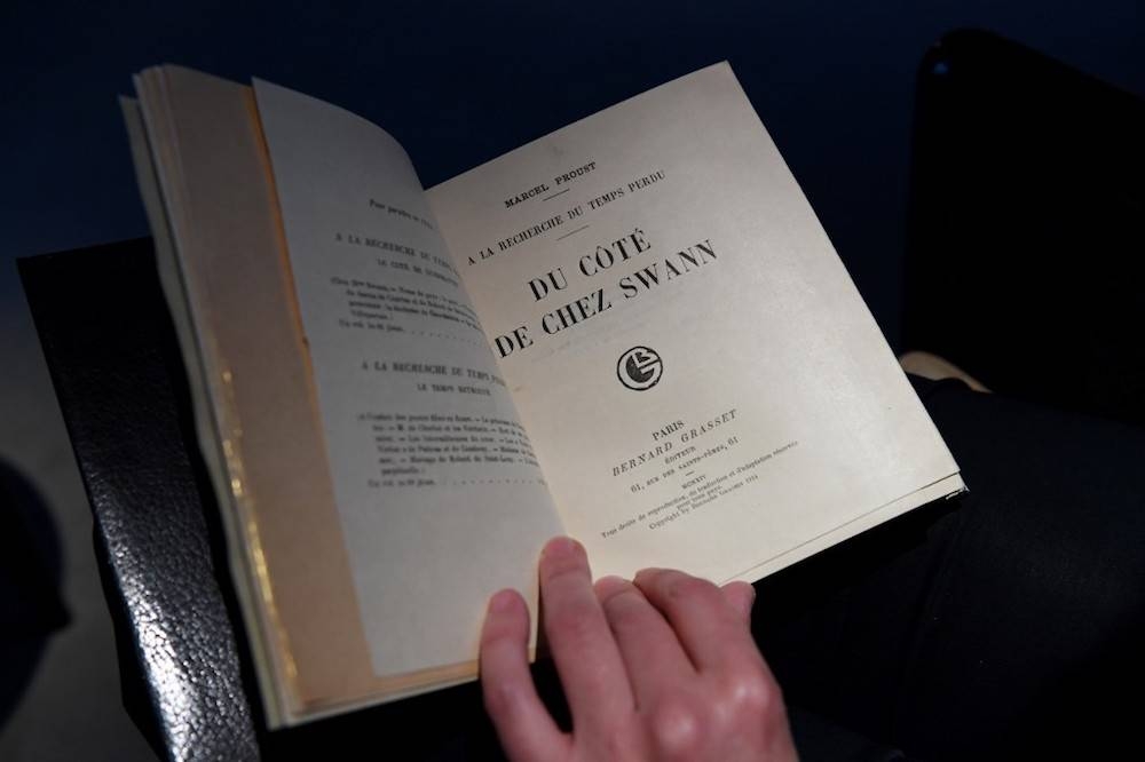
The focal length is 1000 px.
- Before I do anything, I need to know how wide the open book is. Report lengths in inches. Return JSON.
- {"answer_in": 9.5}
- Tell me the width of the title page at (688, 339) in the real world. Report lengths in inches. Return JSON.
- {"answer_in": 4.9}
- Camera distance of the open book (inches)? Return JSON.
- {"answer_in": 13.6}
- Given the title page at (688, 339) and the yellowed page at (401, 391), return the one farther from the camera. Return JSON.
- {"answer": "title page"}
- How far does the yellowed page at (401, 391) extend at its longest (inches)? Return JSON.
- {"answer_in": 6.8}
